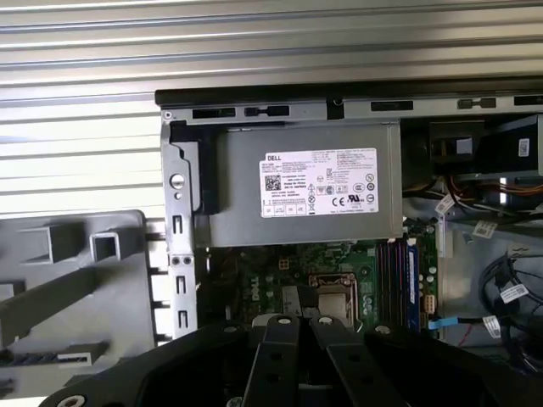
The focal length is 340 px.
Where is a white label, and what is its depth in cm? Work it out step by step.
Position in the image: (321, 181)
Edge pixels: (260, 185), (377, 180)
Apparent size = sqrt((377 - 260)^2 + (185 - 180)^2) = 117 px
Actual size ≈ 7.7 cm
Depth = focal length * actual size / apparent size = 340 * 7.7 / 117 = 22.4 cm
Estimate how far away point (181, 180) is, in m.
0.209
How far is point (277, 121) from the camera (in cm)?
21.1
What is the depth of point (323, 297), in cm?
36.6
